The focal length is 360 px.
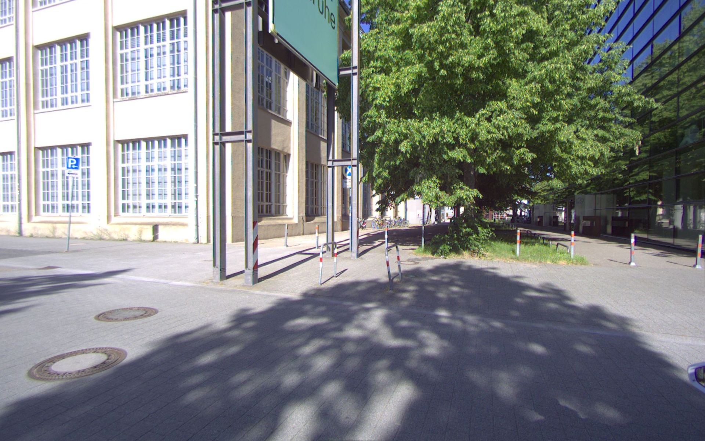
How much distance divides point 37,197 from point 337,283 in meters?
21.1

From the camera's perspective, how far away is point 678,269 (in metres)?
9.24

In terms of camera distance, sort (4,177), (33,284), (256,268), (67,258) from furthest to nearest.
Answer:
(4,177), (67,258), (256,268), (33,284)

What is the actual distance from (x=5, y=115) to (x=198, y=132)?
48.8 ft

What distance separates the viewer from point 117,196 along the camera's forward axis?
17.9 m

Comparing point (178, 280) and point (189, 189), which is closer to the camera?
point (178, 280)

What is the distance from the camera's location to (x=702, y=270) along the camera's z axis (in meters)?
9.18

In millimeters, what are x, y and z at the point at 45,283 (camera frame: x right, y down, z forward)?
(-5879, 1104, 6859)

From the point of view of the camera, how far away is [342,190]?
3141 cm

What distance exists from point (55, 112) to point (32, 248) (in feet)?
33.5

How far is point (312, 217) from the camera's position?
24095 mm

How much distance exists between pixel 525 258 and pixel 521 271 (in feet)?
7.51

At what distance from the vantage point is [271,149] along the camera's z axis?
1999 centimetres

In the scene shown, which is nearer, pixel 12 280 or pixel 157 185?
pixel 12 280

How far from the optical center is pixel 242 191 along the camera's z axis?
7.66 m

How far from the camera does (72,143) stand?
62.0 ft

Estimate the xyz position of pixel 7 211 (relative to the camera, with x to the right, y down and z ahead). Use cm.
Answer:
(-2067, -69, 2153)

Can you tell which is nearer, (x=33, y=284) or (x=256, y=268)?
(x=33, y=284)

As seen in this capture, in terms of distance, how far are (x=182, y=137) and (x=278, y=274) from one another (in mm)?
11229

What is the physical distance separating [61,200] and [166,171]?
24.5 ft

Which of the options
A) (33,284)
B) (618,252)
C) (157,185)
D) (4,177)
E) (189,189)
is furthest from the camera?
(4,177)

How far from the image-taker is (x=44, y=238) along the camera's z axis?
54.3 feet

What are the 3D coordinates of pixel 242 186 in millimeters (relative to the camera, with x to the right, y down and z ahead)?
(-2399, -741, 7694)
